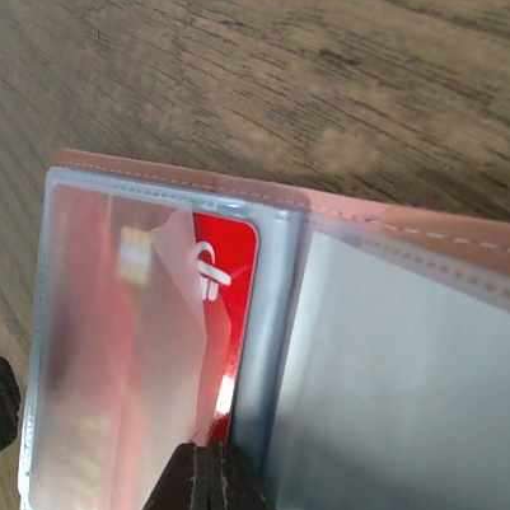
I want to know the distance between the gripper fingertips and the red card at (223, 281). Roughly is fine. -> 37 mm
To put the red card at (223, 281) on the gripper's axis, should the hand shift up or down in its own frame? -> up
